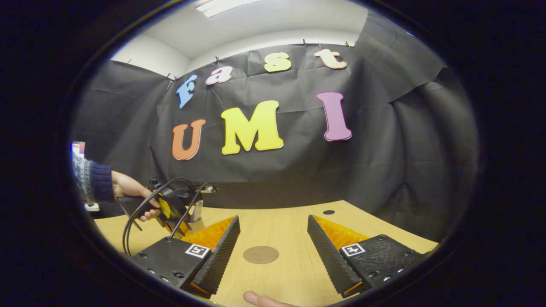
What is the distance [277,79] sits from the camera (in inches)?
30.50

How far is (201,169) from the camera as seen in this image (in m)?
0.753

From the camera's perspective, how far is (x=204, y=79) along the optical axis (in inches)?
35.27

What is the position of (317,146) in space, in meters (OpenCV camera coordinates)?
(0.207, -0.060, 0.641)

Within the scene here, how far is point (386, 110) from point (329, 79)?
40.6 centimetres

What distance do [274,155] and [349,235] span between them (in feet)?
2.039

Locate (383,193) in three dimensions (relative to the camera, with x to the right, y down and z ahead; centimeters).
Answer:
(59.4, 22.6, 54.4)

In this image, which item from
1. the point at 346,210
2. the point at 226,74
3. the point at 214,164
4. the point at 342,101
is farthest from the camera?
the point at 226,74

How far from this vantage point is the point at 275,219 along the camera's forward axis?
1.776 ft

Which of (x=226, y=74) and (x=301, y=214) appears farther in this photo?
(x=226, y=74)

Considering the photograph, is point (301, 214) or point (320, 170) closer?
point (301, 214)

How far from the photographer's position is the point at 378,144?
0.559 meters

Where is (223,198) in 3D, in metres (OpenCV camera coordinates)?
(-0.296, 0.272, 0.717)

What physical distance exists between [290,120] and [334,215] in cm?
56.4

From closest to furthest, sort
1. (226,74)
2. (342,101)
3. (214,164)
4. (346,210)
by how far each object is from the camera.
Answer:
(346,210)
(342,101)
(214,164)
(226,74)

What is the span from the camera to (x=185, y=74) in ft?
3.196

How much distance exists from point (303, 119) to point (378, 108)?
1.498 feet

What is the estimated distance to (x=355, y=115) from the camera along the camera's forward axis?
59.7 cm

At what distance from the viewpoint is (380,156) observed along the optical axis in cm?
55.2

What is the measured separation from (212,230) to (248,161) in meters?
0.629

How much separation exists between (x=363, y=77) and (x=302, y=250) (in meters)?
1.034

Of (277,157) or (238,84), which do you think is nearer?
(277,157)

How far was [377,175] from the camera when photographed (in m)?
0.559
